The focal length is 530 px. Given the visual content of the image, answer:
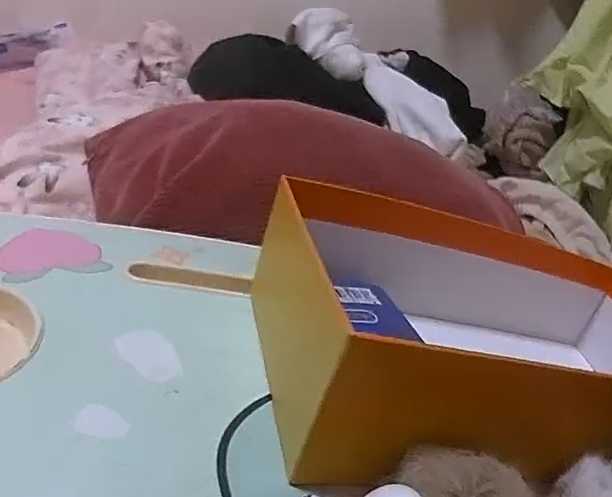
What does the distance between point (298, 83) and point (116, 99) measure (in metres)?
0.362

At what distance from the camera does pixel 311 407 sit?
168 millimetres

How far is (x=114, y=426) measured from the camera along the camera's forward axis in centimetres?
17.9

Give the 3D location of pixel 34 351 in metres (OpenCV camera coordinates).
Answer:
(-0.115, 0.038, 0.201)

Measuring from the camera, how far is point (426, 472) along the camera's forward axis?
16.1 centimetres

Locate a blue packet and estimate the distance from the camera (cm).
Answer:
(375, 311), 25.6 cm

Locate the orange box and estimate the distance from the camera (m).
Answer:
(465, 406), 0.172 m

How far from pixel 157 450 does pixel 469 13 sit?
1436mm

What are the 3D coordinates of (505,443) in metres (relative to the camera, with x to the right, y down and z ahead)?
(0.078, 0.072, 0.185)

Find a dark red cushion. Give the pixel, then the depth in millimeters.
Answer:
(259, 165), 349 millimeters

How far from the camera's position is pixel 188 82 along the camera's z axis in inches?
41.95

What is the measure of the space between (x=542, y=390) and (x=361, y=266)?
13.1cm

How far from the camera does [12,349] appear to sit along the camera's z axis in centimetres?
20.4

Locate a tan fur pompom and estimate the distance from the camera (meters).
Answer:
(474, 492), 0.158 meters

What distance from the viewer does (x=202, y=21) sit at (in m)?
1.271

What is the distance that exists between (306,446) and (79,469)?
0.079m

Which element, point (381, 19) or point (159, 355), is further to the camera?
point (381, 19)

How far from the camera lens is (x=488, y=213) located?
410mm

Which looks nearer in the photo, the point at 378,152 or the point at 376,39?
the point at 378,152

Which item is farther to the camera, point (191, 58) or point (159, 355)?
point (191, 58)

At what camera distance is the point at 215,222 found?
0.334m
